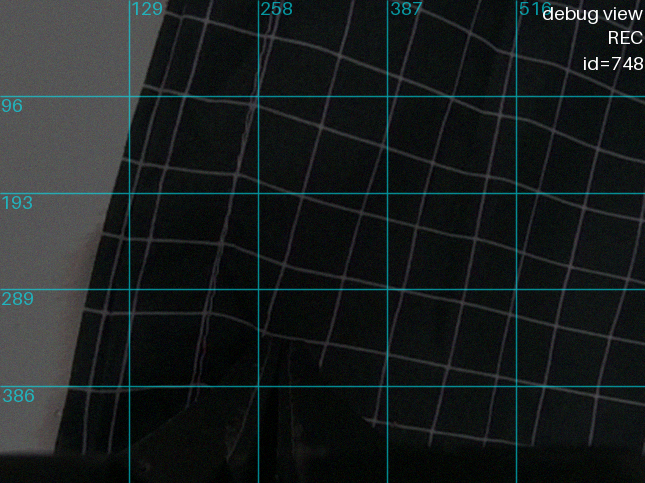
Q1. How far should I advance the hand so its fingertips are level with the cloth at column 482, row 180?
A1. 3.7 cm

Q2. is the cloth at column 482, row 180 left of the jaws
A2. No

